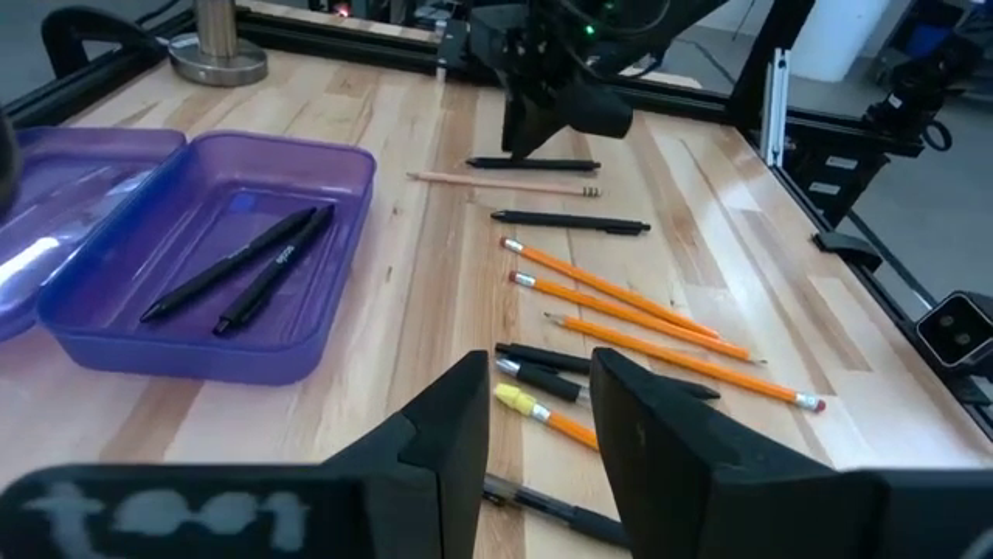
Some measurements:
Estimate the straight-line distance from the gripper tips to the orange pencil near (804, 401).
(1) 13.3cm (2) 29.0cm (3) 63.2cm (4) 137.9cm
(2)
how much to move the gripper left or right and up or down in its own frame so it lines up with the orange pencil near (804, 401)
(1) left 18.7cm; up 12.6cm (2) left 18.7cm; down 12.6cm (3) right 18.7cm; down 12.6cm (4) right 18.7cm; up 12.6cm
(3)
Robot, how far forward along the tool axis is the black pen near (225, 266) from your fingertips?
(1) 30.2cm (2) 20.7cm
(2)
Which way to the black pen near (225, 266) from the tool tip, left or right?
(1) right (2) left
(2)
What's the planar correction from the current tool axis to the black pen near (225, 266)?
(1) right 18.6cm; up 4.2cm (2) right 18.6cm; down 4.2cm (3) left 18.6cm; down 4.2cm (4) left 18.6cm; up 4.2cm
(3)
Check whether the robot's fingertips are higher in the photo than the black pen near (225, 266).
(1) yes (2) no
(2)
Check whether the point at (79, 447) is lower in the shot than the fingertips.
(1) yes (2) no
(1)
